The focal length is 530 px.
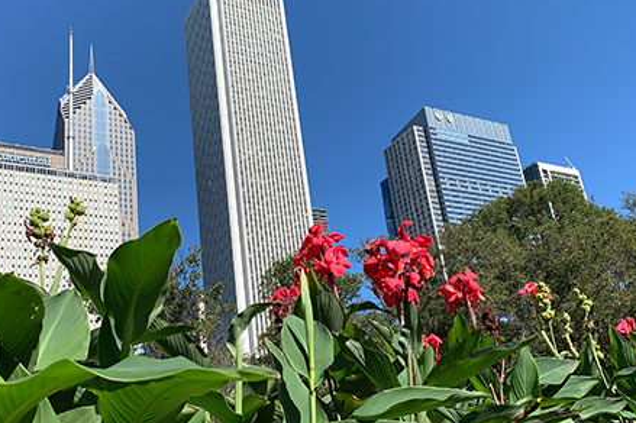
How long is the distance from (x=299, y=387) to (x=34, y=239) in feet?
2.88

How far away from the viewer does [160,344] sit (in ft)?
3.75

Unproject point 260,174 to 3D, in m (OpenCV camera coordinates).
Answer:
(-7.03, -4.50, 63.38)

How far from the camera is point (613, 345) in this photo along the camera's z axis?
1.94 m

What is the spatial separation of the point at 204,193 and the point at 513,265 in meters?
57.8

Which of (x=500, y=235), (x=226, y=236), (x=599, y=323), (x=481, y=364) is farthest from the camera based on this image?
(x=226, y=236)

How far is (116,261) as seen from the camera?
72 cm

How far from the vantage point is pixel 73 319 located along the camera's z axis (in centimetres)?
81

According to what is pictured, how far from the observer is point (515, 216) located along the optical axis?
68.8 ft

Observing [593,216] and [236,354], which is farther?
[593,216]

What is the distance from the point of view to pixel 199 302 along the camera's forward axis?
52.6 feet

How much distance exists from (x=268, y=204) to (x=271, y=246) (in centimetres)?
500

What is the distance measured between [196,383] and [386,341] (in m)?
1.09

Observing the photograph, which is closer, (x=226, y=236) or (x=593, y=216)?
(x=593, y=216)

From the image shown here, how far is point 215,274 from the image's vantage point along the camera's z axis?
215ft

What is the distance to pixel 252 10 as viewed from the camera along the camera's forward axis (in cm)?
6985

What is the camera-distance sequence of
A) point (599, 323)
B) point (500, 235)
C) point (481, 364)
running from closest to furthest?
point (481, 364)
point (599, 323)
point (500, 235)

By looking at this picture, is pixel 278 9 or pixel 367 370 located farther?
pixel 278 9

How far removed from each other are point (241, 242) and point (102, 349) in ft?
199

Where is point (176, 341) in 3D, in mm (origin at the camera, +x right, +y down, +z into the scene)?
(-303, 275, 1127)

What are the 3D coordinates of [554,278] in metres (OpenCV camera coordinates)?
(6.61, 1.87, 15.16)

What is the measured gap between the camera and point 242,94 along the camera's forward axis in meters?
65.2

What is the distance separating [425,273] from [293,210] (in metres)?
62.2
